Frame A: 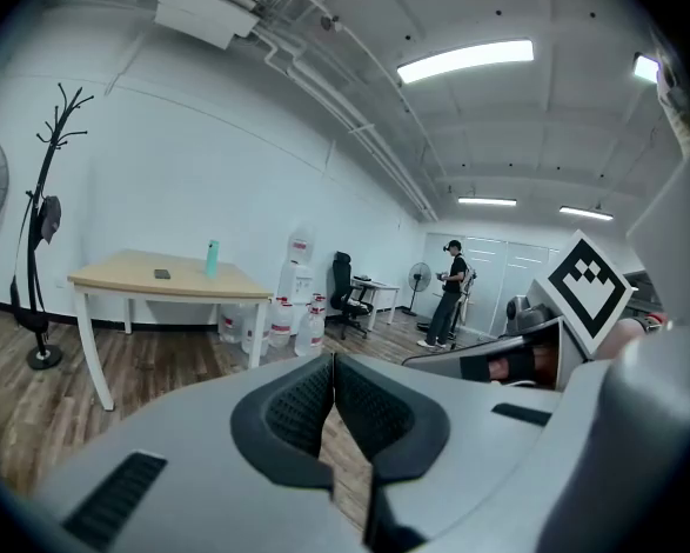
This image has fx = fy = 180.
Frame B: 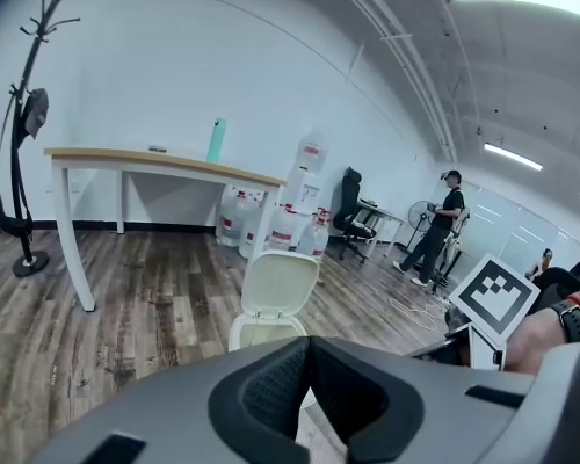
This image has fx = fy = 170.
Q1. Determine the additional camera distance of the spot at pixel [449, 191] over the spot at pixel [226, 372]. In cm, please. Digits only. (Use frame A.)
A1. 292

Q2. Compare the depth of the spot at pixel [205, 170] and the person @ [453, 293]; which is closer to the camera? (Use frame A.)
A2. spot at pixel [205, 170]

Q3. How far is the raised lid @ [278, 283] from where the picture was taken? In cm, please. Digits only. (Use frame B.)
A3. 48

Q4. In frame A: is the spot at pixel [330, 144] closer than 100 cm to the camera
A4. No.

